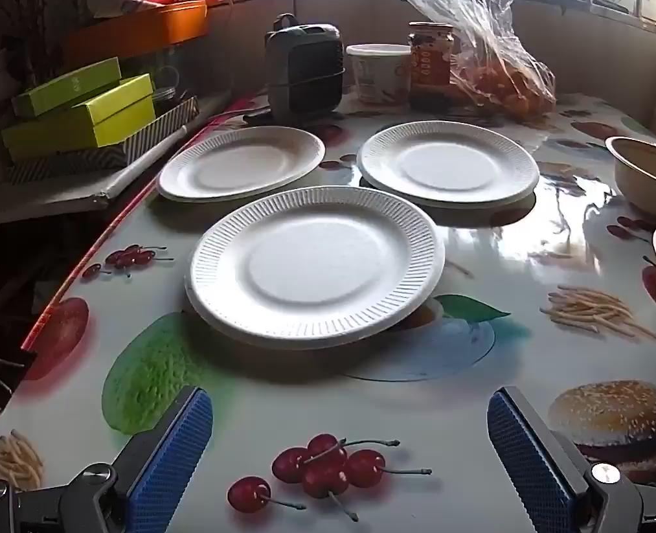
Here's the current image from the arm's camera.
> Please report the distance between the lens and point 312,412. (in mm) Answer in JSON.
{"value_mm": 184}
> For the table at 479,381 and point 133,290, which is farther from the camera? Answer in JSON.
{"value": "point 133,290"}
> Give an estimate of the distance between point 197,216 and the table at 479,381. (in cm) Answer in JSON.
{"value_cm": 27.0}
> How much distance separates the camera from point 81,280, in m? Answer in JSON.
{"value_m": 0.288}
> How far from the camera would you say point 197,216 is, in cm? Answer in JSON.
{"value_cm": 34.3}
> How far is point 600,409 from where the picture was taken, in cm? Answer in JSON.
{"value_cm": 15.9}
